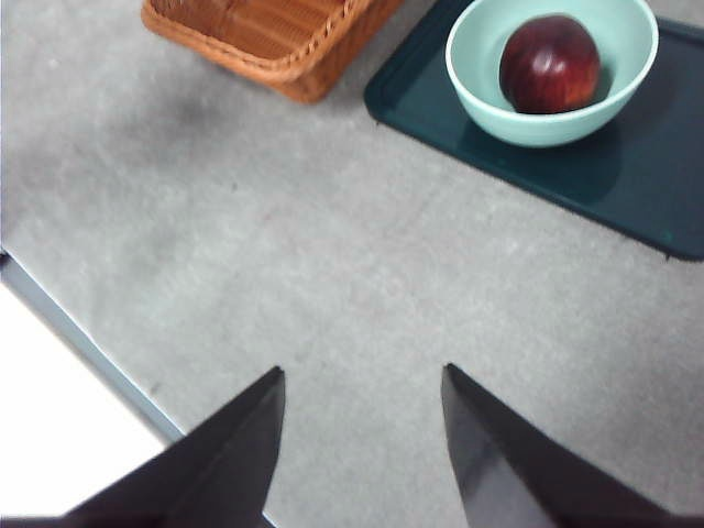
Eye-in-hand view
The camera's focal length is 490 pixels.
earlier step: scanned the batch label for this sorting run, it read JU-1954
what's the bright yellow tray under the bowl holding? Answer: the tray under the bowl is actually a dark blue-green, not bright yellow, and it's holding the bowl with a fruit in it.
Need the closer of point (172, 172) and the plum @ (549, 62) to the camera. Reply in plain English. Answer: The plum @ (549, 62) is in front.
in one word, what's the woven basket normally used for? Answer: storage
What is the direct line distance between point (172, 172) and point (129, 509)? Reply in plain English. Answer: Around 15.2 inches.
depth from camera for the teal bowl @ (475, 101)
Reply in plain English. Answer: Around 11.8 inches.
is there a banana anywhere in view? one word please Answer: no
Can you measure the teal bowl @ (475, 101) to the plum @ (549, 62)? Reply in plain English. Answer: roughly 1.9 inches
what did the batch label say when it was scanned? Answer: it read JU-1954
